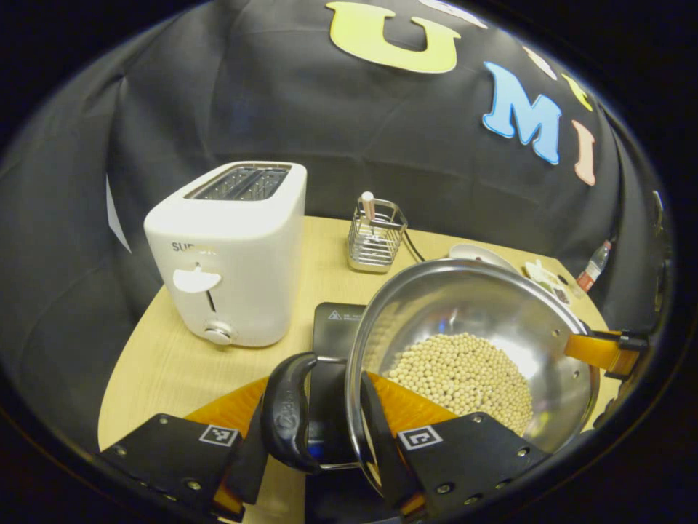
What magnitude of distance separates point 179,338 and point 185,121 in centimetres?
51.6

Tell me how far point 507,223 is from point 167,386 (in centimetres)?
92.4

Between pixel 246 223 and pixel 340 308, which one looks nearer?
pixel 246 223

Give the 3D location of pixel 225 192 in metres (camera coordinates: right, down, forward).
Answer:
(-0.128, -0.085, 0.212)

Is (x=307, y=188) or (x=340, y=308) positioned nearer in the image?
(x=340, y=308)

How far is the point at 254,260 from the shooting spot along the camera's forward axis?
6.31 inches

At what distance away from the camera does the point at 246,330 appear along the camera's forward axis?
210mm

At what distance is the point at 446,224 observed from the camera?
629 mm

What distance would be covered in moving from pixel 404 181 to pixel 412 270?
0.409m

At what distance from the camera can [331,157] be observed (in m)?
0.471

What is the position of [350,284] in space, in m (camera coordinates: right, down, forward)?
(0.002, 0.041, 0.375)

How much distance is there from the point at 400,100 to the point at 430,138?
0.411 ft

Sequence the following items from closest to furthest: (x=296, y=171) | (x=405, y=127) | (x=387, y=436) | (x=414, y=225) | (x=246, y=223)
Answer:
1. (x=387, y=436)
2. (x=246, y=223)
3. (x=296, y=171)
4. (x=405, y=127)
5. (x=414, y=225)

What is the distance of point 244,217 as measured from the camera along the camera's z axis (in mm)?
154

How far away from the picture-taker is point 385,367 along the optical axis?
183 millimetres

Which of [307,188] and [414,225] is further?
[414,225]

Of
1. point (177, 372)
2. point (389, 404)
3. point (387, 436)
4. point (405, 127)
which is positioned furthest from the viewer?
point (405, 127)

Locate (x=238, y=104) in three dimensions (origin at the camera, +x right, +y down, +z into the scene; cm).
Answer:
(-22.2, -38.7, 34.6)

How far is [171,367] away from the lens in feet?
0.593

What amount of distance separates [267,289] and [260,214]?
2.80 inches

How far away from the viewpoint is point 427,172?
0.520 meters

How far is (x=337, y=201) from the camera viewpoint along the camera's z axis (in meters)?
0.549

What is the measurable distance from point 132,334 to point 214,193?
0.238 metres
